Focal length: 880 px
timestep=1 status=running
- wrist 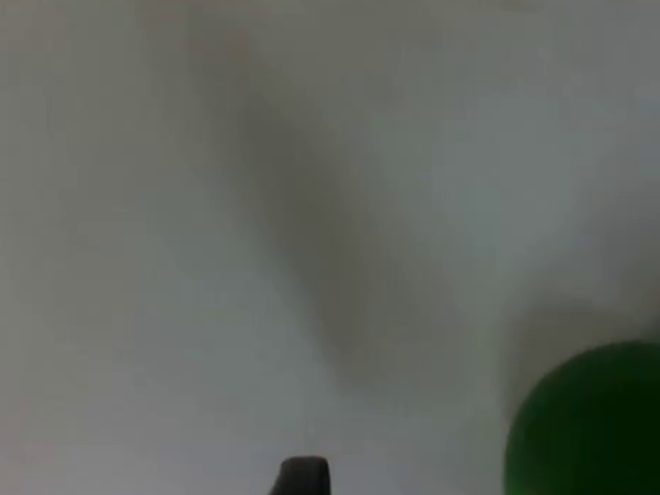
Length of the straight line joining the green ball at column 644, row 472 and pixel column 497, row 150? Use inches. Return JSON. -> {"estimate_in": 2.3}
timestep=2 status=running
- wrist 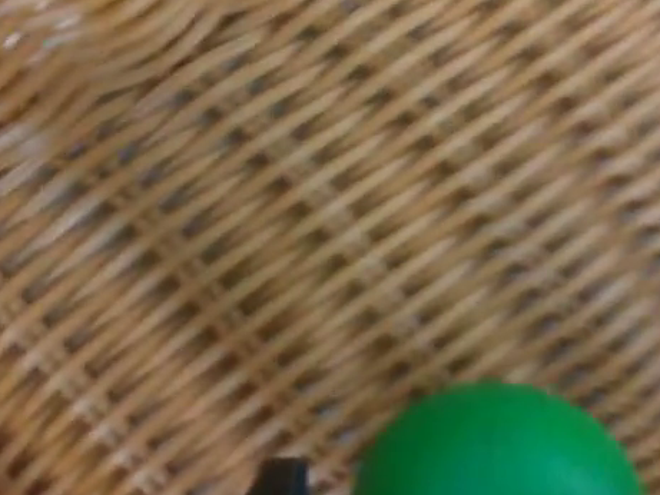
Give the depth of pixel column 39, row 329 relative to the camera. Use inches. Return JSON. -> {"estimate_in": 5.6}
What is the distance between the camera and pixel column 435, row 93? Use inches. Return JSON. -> {"estimate_in": 5.9}
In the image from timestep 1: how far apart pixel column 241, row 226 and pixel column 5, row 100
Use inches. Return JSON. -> {"estimate_in": 1.7}
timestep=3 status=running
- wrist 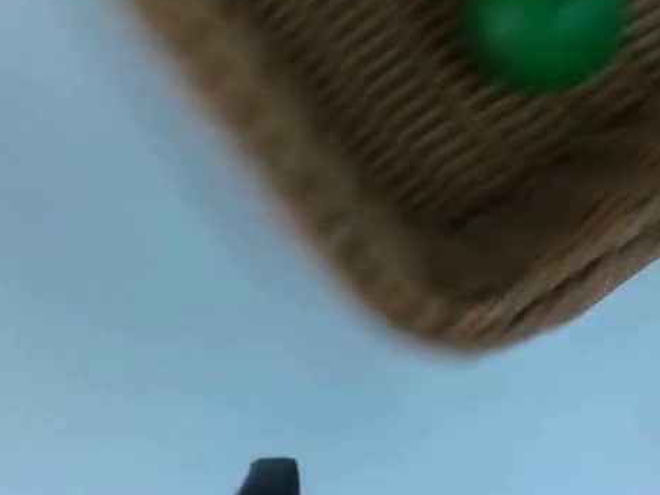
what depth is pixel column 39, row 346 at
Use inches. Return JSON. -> {"estimate_in": 10.4}
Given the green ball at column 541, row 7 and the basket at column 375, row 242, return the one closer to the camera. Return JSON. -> {"estimate": "basket"}
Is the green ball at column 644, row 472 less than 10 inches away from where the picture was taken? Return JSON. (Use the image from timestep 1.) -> {"estimate": true}
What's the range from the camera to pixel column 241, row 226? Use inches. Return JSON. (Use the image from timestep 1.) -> {"estimate_in": 5.8}
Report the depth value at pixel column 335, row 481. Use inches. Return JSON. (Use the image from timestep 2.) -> {"estimate_in": 5.9}
